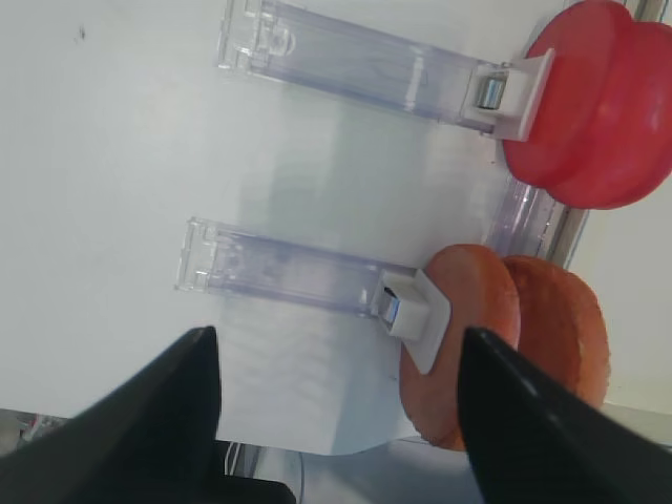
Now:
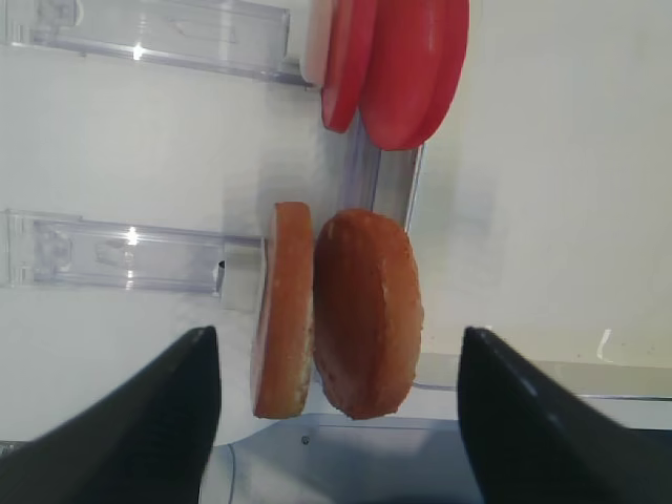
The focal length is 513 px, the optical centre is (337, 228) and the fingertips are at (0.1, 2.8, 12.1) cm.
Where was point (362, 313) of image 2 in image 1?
[543, 361]
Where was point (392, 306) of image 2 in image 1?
[587, 362]
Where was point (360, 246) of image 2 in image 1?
[546, 296]
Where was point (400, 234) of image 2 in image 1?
[588, 291]
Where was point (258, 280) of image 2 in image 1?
[431, 314]
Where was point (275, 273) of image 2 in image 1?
[485, 318]
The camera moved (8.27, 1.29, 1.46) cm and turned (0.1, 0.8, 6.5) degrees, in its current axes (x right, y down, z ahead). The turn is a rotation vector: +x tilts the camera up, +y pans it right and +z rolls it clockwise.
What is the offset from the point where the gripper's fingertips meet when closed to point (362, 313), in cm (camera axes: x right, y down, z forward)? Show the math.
Same point in image 1: (543, 361)
Lens distortion: small
Corrected for the turn = (543, 361) rotated by (-0.1, -0.8, -6.5) degrees = (548, 338)
Parallax in x = 548 - 362 = 186 px
Pixels from centre = 548 - 337 = 211 px
Depth = (focal length · move right - pixels from centre · move ahead) / parallax = (513 · 8.27 - 211 · 1.46) / 186 = (4242.51 - 308.06) / 186 = 3934.45 / 186 = 21.2 cm
Right of the camera = (x - centre x) · depth / focal length = (362 - 337) · 21.2 / 513 = 1.0 cm
Down from the camera = (y - centre y) · depth / focal length = (313 - 228) · 21.2 / 513 = 3.5 cm
Offset = (right, down, depth) - fingertips = (1.0, 3.5, 21.2) - (0.1, 2.8, 12.1) = (0.9, 0.7, 9.1) cm
Between the fingers? no
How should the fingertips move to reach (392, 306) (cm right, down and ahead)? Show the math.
Same point in image 1: (587, 362)
Lens distortion: small
Corrected for the turn = (587, 362) rotated by (-0.1, -0.8, -6.5) degrees = (592, 333)
Parallax in x = 592 - 392 = 200 px
Pixels from centre = 592 - 337 = 255 px
Depth = (focal length · move right - pixels from centre · move ahead) / parallax = (513 · 8.27 - 255 · 1.46) / 200 = (4242.51 - 372.3) / 200 = 3870.21 / 200 = 19.4 cm
Right of the camera = (x - centre x) · depth / focal length = (392 - 337) · 19.4 / 513 = 2.1 cm
Down from the camera = (y - centre y) · depth / focal length = (306 - 228) · 19.4 / 513 = 2.9 cm
Offset = (right, down, depth) - fingertips = (2.1, 2.9, 19.4) - (0.1, 2.8, 12.1) = (2.0, 0.1, 7.3) cm
Between the fingers? no
